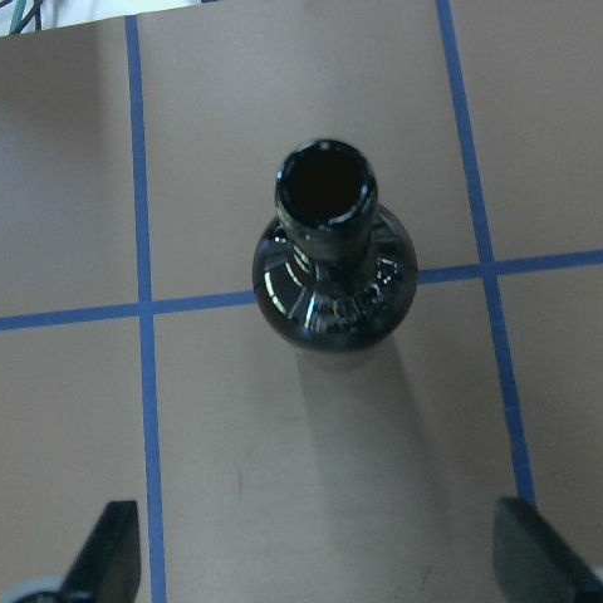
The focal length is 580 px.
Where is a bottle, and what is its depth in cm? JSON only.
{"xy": [334, 264], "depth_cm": 19.6}
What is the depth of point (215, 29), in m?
0.453
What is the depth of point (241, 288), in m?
0.411
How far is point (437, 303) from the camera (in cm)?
39.4
